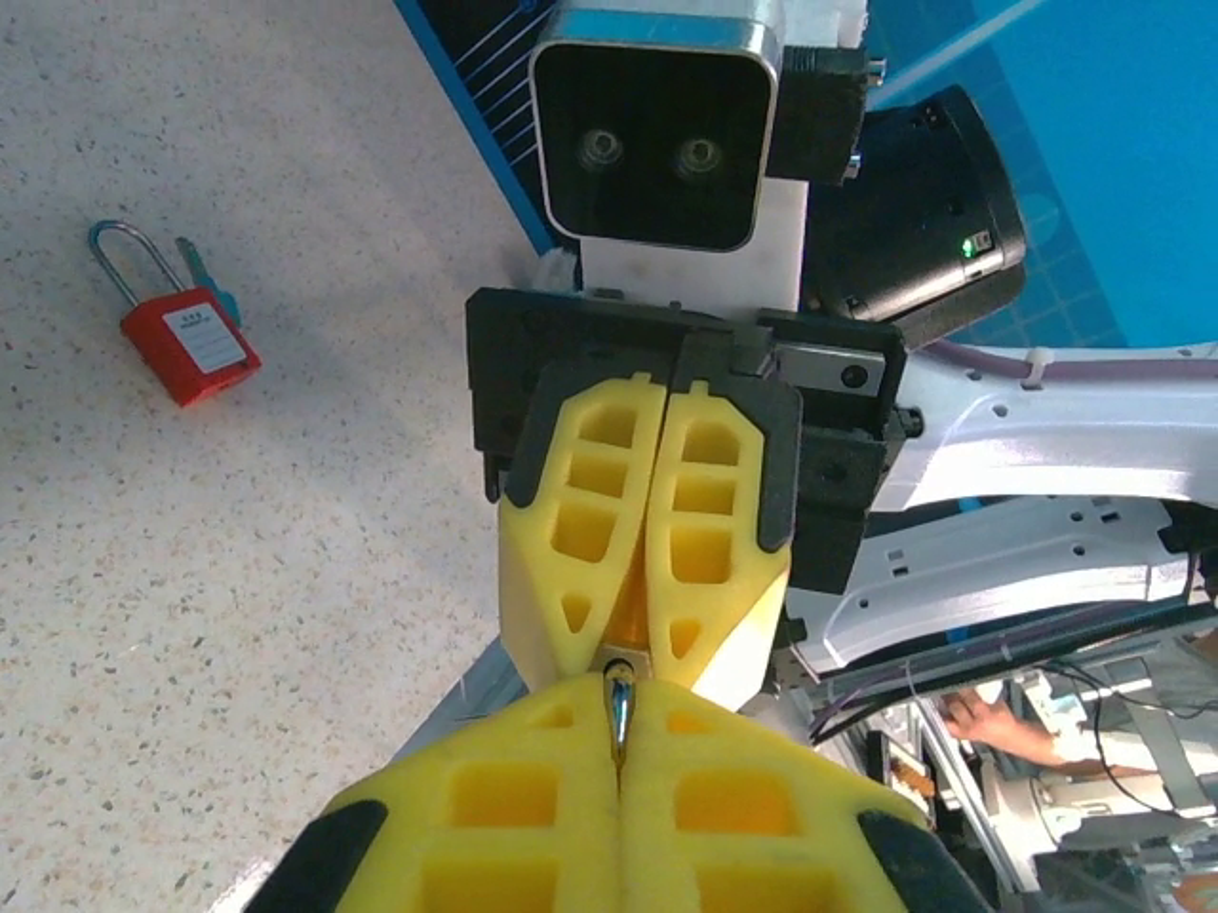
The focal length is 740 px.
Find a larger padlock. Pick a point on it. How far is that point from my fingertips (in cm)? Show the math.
Where the fingertips would meet: at (618, 727), depth ≈ 9.3 cm
Larger padlock: at (183, 333), depth ≈ 32.6 cm
Forward = object depth - fingertip depth = 32.6 - 9.3 = 23.3 cm
Right of the fingertips ≈ -19.0 cm
Down from the fingertips ≈ -8.8 cm
Straight-line distance = √(forward² + right² + down²) = √(23.3² + (-19.0)² + (-8.8)²) = 31.3 cm
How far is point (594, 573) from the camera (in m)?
0.12
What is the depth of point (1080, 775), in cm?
119.3
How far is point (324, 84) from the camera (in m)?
0.53
